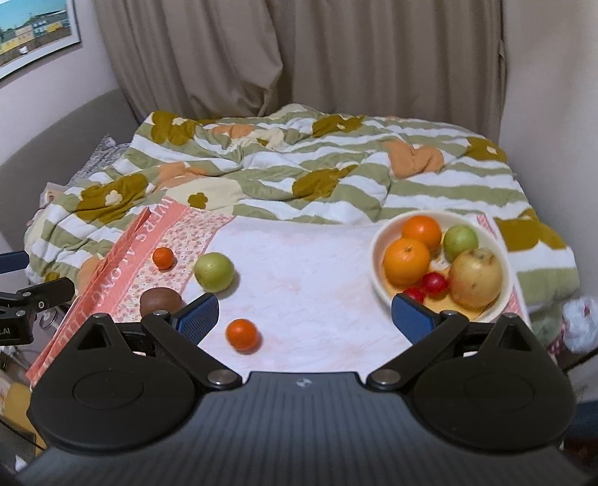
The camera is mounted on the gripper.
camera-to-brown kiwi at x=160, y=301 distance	322 millimetres.
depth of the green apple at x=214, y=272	345 millimetres.
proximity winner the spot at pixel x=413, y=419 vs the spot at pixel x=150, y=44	The spot at pixel x=413, y=419.
